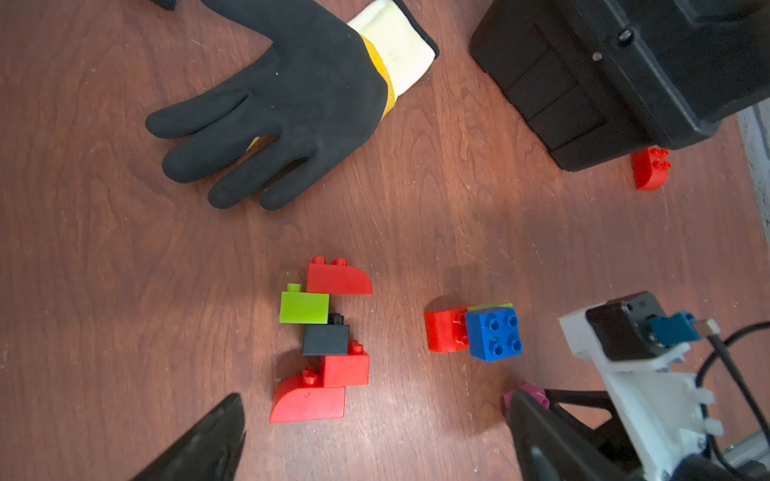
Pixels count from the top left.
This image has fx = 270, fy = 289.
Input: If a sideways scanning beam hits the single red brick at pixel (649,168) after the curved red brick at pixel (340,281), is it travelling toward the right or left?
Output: right
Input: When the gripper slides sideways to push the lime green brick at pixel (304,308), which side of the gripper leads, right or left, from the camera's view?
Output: left
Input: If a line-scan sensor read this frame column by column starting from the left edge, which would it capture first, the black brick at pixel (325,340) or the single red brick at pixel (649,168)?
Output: the black brick
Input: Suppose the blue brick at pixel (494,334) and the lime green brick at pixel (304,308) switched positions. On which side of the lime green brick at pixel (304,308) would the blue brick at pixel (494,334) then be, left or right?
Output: left
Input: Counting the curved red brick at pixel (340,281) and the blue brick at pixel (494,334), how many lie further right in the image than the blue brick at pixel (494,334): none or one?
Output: none
